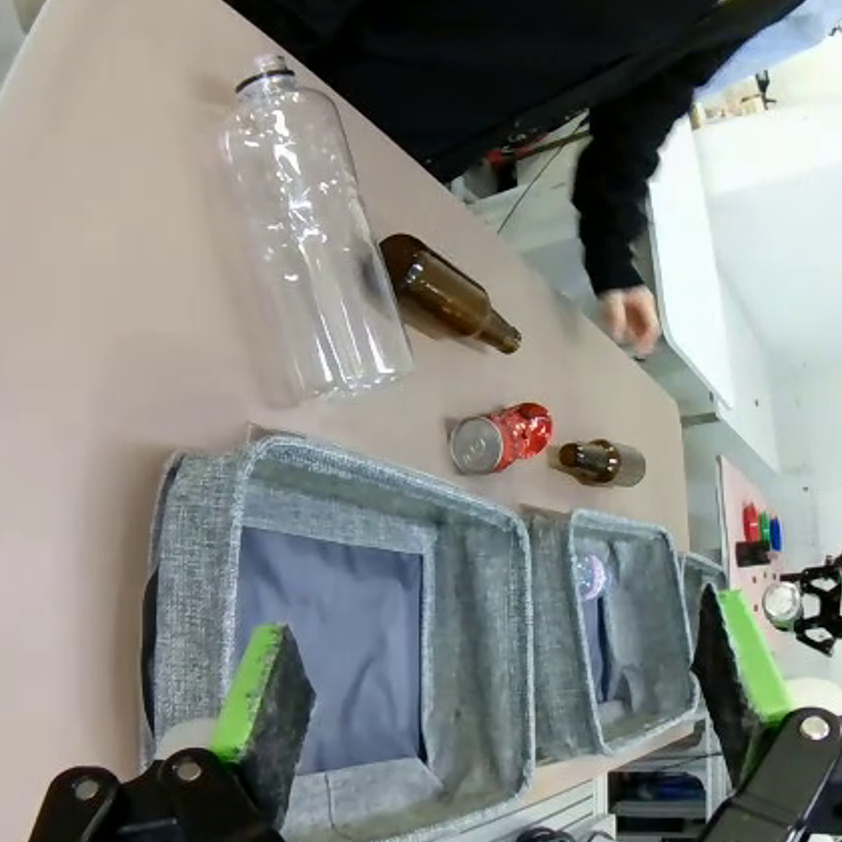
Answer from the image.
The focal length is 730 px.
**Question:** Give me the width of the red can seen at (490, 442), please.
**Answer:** About 4.5cm.

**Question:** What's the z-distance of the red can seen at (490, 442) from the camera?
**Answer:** About 61.3cm.

